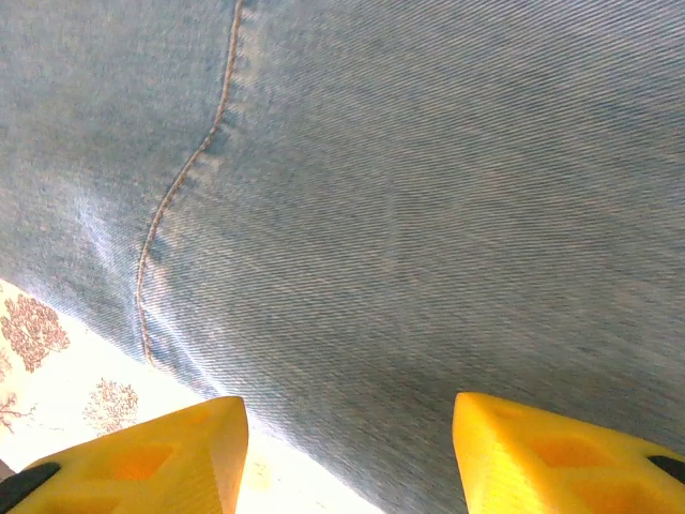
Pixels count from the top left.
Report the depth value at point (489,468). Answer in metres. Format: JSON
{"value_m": 0.073}
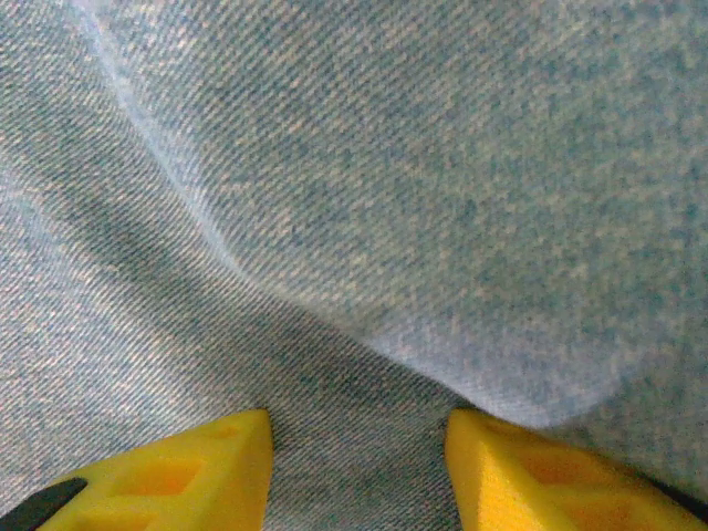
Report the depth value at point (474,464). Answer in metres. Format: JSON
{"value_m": 0.076}
